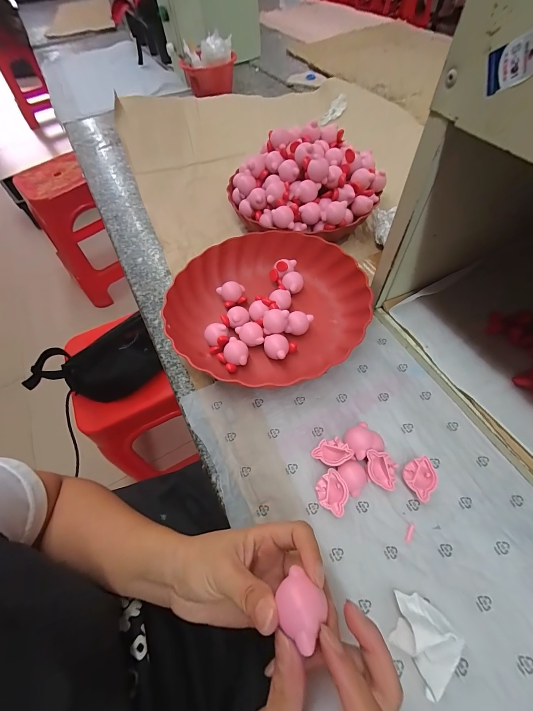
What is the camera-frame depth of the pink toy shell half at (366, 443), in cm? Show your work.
Edge pixels: (361, 422), (381, 451)
Actual size parallel to the image plane: about 3.5 cm
Apparent size = sqrt((381 - 361)^2 + (451 - 422)^2) = 35 px
Focal length: about 290 px
Distance = focal length * actual size / apparent size = 290 * 3.5 / 35 = 29.0 cm
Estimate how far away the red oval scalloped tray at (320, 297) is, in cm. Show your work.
Edge pixels: (162, 309), (372, 309)
Actual size parallel to the image plane: about 27.0 cm
Apparent size = 372 - 162 = 210 px
Distance = focal length * actual size / apparent size = 290 * 27.0 / 210 = 37.3 cm
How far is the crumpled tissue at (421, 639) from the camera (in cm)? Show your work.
Edge pixels: (394, 591), (453, 674)
Actual size parallel to the image plane: about 7.3 cm
Apparent size = sqrt((453 - 394)^2 + (674 - 591)^2) = 102 px
Distance = focal length * actual size / apparent size = 290 * 7.3 / 102 = 20.8 cm
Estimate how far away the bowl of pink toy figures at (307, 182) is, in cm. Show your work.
Edge pixels: (228, 183), (386, 183)
Actual size parallel to the image plane: about 24.3 cm
Apparent size = 386 - 228 = 158 px
Distance = focal length * actual size / apparent size = 290 * 24.3 / 158 = 44.6 cm
